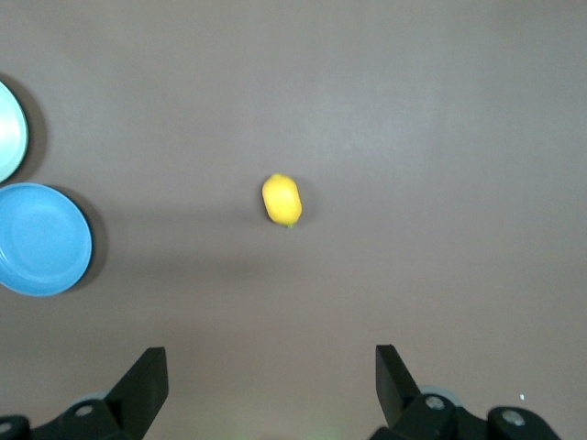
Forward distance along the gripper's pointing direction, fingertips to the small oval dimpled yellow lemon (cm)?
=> 39.7 centimeters
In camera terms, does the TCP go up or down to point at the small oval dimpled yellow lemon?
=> up
